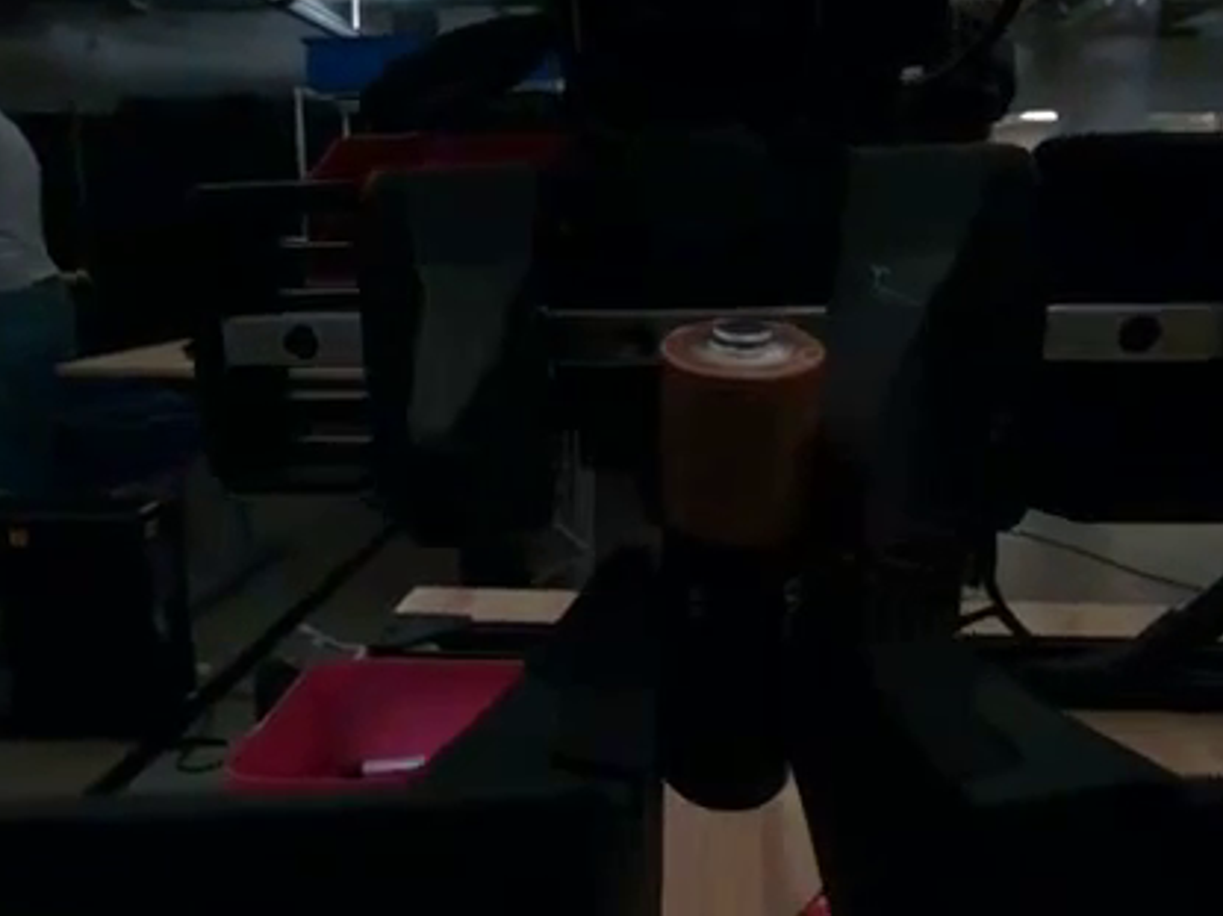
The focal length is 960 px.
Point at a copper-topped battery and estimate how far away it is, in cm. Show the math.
Pixel: (738, 434)
Opposite edges: (734, 546), (745, 317)
Apparent size = √((745 - 734)² + (546 - 317)²) = 229 px
Physical size ≈ 2.3 cm
Depth = focal length × physical size / apparent size = 960 × 2.3 / 229 = 9.6 cm
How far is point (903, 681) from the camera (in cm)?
7.2
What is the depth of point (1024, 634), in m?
0.68
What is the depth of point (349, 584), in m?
3.10
